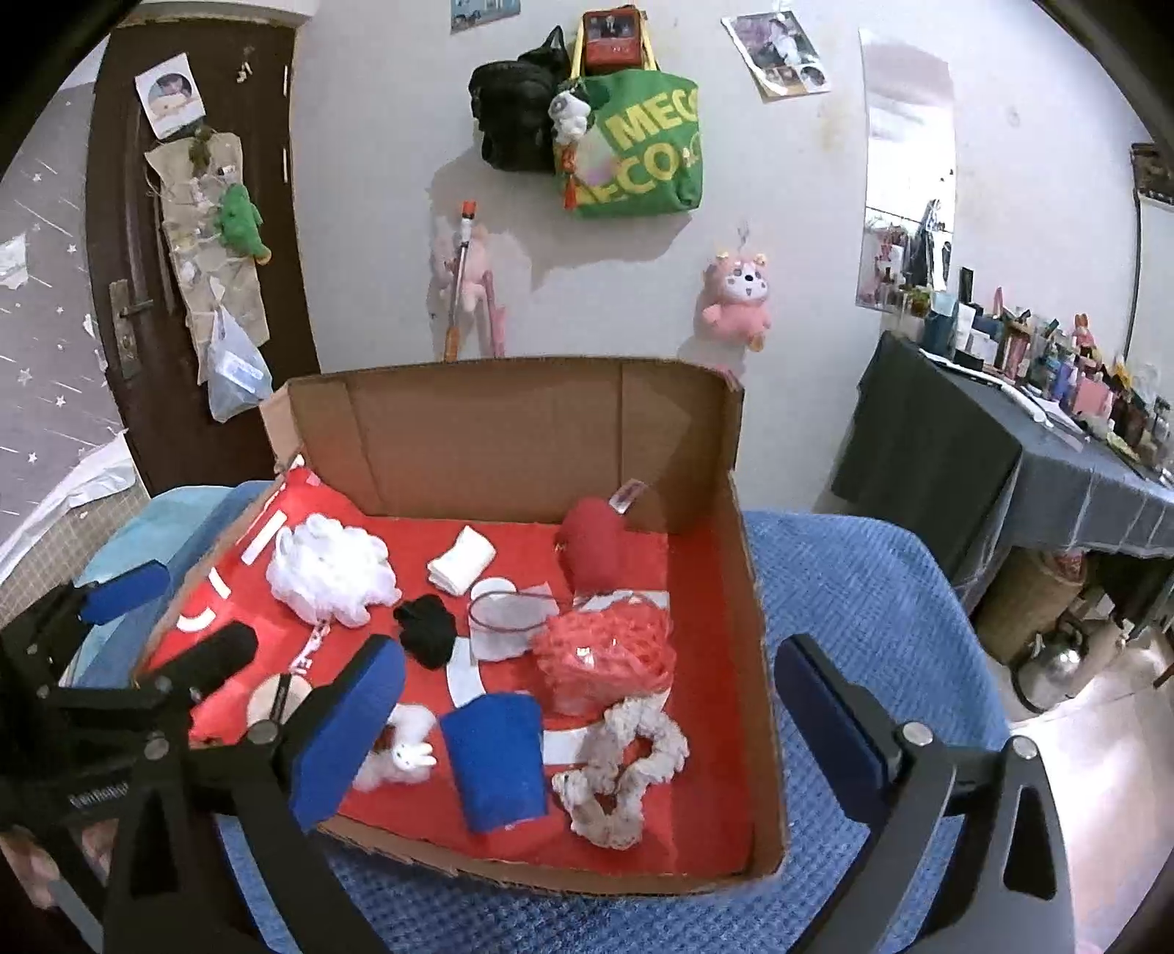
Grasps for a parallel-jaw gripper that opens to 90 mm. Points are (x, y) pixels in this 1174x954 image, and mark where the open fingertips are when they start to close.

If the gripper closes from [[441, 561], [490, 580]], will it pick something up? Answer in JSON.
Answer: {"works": true}

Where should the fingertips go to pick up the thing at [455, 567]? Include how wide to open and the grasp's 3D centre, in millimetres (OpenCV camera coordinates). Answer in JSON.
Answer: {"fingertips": [[423, 567], [495, 583]], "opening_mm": 60, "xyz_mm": [-92, 46, 306]}

